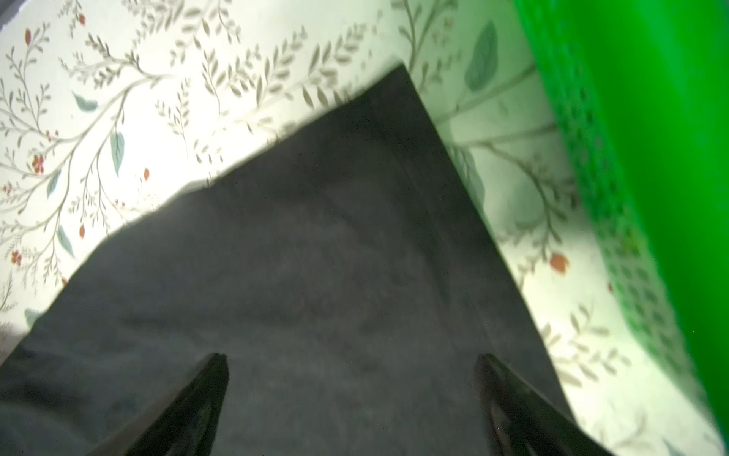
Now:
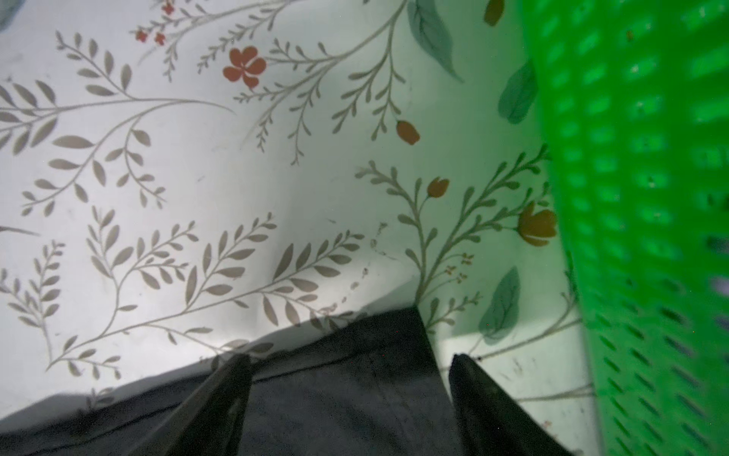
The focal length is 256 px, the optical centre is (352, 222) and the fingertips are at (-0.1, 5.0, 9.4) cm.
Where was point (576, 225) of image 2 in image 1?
out of view
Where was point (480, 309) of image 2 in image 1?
[464, 63]
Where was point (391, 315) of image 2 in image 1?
[390, 77]
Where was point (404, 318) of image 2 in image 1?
[401, 79]
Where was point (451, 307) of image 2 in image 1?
[439, 67]
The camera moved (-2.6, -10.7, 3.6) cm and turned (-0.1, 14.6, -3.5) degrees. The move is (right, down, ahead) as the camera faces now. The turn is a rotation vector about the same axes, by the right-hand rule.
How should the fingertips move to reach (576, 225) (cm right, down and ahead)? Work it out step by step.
Match in image 1: out of view, so can't triangulate
Estimated depth ≈ 9.1 cm
Right of the camera = (x - centre x) * depth / focal length = (576 - 352) * 9.1 / 256 = 8.0 cm
Down from the camera = (y - centre y) * depth / focal length = (225 - 222) * 9.1 / 256 = 0.1 cm
From the fingertips = (right, down, depth) - fingertips = (8.0, 0.1, 9.1) - (-0.1, 5.0, 9.4) = (8.1, -4.9, -0.3) cm
Is that point where the fingertips would close? no
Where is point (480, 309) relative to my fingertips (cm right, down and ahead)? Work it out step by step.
Match in image 1: (464, 63)
Lens distortion: small, but non-square pixels can throw off triangulation
Estimated depth ≈ 10.5 cm
Right of the camera ≈ 5.3 cm
Down from the camera ≈ 3.4 cm
From the fingertips = (right, down, depth) - fingertips = (5.3, 3.4, 10.5) - (-0.1, 5.0, 9.4) = (5.4, -1.6, 1.1) cm
Is that point where the fingertips would close? no
